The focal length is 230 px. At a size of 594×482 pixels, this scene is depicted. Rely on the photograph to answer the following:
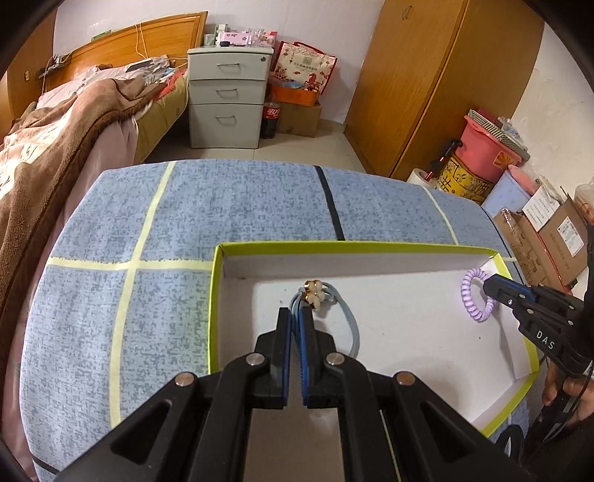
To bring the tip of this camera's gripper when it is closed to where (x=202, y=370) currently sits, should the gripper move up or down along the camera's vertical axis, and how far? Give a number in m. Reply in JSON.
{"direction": "down", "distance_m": 0.028}

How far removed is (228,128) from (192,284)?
1161 millimetres

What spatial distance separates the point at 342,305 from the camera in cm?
14.5

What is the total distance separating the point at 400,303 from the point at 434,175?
103.4 cm

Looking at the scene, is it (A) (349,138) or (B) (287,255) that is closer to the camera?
(B) (287,255)

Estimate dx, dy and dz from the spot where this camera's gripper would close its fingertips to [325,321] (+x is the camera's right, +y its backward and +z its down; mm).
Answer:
(20, -6, 6)

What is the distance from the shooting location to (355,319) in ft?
0.46

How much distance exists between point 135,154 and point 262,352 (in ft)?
2.46

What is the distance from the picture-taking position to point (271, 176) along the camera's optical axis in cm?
21.0

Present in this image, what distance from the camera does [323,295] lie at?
0.14m

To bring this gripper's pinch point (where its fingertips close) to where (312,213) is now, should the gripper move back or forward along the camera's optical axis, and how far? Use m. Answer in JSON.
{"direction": "forward", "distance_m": 0.060}

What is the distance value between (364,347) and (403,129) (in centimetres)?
102.3

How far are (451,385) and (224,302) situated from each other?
173 millimetres

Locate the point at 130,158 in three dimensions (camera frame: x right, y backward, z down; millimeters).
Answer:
(-460, -479, -273)

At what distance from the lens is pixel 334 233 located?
18.3cm

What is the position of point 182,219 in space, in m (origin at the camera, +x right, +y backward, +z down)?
(-0.087, -0.162, -0.028)

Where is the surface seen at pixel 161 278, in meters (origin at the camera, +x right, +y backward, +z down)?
(-0.087, -0.131, 0.015)

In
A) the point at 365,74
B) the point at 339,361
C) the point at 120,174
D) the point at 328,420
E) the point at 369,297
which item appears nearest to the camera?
the point at 339,361

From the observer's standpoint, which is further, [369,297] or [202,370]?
[369,297]

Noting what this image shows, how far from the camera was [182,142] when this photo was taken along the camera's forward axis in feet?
3.59

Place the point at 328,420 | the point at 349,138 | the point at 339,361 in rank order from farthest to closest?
the point at 349,138
the point at 328,420
the point at 339,361

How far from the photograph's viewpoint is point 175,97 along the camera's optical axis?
2.378ft

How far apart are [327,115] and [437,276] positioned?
164.2 centimetres

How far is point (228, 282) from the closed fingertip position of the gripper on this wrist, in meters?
0.04

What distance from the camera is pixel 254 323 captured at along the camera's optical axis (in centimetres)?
12.8

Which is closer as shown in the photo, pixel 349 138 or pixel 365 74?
pixel 365 74

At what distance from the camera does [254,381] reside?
66mm
